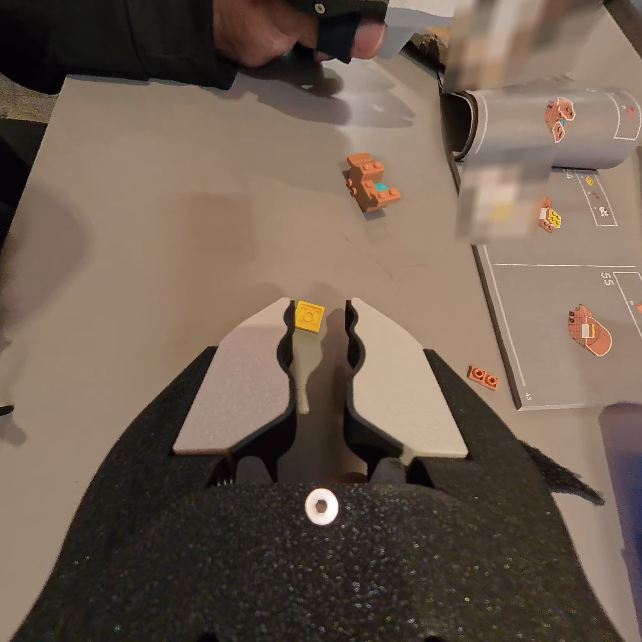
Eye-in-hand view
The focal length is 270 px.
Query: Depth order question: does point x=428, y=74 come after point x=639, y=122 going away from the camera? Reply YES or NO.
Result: YES
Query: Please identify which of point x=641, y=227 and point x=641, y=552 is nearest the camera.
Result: point x=641, y=552
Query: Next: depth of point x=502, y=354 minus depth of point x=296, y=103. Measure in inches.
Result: approximately -2.2 inches
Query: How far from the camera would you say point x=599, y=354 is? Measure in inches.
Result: approximately 6.7 inches
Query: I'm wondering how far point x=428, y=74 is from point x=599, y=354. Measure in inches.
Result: approximately 10.9 inches
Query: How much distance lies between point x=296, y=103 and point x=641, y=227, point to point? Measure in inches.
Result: approximately 11.6 inches
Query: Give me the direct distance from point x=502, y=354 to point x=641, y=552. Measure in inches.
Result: approximately 4.5 inches
